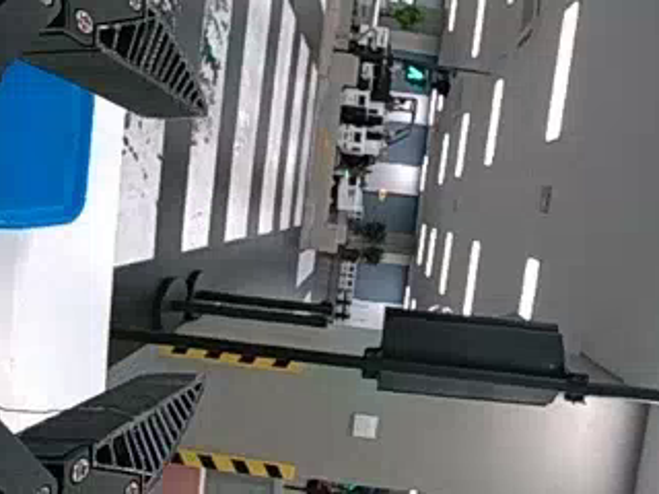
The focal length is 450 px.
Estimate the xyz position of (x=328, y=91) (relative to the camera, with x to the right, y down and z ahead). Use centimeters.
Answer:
(-0.5, -236.1, 676.1)

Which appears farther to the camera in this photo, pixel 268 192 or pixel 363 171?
pixel 363 171

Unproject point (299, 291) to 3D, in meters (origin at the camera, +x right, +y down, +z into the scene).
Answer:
(-0.435, 0.667, 6.808)

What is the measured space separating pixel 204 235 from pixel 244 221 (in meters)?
0.826

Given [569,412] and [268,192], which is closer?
[569,412]

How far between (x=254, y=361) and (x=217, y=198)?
1.127 m

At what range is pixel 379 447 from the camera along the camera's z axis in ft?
7.804

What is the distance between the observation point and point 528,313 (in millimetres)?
4077

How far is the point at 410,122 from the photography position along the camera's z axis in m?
11.356

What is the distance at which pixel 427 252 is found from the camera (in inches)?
409.08

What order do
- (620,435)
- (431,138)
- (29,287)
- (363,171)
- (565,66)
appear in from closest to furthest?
1. (29,287)
2. (620,435)
3. (565,66)
4. (363,171)
5. (431,138)

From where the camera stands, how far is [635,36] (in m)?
2.764

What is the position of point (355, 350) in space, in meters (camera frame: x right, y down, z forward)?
(0.145, 0.572, 2.451)

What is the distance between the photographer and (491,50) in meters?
6.697

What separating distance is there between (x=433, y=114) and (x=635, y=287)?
984.8 centimetres

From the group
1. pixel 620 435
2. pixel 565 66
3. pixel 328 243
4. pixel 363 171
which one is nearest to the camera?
pixel 620 435

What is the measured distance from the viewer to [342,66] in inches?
263.55

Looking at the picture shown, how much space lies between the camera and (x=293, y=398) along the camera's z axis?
7.907 ft

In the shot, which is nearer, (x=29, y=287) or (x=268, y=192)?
(x=29, y=287)

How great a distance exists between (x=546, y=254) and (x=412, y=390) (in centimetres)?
272.0

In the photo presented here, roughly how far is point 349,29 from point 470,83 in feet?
8.140

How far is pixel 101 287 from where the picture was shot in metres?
0.542

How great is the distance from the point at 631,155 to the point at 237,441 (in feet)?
9.605
